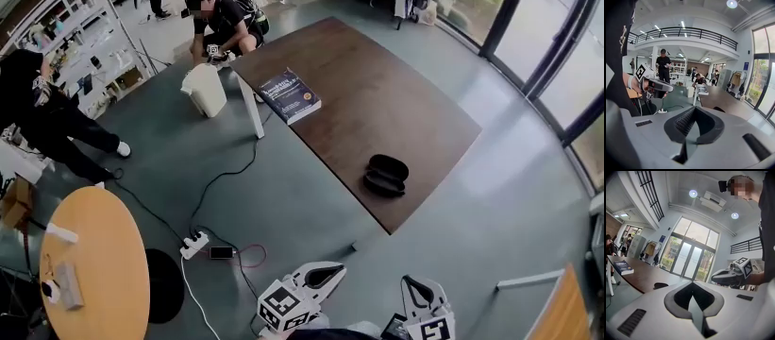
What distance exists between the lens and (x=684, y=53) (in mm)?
4182

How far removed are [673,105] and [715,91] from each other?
1366 millimetres

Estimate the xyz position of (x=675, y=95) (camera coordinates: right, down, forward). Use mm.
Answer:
(-646, 484, 2145)

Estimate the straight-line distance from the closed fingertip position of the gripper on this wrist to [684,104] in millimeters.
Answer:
1734

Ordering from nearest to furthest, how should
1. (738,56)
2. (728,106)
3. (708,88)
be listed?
1. (728,106)
2. (708,88)
3. (738,56)

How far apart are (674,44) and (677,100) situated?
2.899 meters

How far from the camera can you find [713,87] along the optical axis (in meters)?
1.291

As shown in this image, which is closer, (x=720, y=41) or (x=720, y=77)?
(x=720, y=41)

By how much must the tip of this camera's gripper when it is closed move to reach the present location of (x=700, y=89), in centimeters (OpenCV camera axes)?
(20.0, 4.2, 88.9)

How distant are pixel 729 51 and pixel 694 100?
11.021 feet

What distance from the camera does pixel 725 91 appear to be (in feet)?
3.687

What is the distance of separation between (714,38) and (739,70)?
2.572 metres

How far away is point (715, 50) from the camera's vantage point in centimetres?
223.7

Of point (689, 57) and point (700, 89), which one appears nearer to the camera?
point (700, 89)

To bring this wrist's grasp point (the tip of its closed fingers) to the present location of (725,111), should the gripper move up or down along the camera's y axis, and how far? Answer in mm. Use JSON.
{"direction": "down", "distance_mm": 299}

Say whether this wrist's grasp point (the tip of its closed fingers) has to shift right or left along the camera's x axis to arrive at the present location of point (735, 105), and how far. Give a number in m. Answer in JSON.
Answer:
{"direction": "right", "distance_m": 0.735}

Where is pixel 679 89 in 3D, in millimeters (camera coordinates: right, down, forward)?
(-605, 269, 2792)

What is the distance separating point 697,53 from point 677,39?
7.956 feet

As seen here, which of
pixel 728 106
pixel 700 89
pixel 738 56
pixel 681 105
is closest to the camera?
pixel 728 106

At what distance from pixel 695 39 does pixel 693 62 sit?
3.731m

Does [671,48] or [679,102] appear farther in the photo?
[671,48]

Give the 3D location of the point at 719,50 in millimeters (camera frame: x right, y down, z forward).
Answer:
(1629, -1918, 2212)

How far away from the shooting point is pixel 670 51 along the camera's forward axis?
14.245 feet

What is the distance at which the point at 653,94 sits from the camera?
0.706 feet

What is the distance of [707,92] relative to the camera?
86.5 centimetres

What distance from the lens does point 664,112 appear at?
3.884 feet

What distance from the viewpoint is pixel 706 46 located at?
7.244 feet
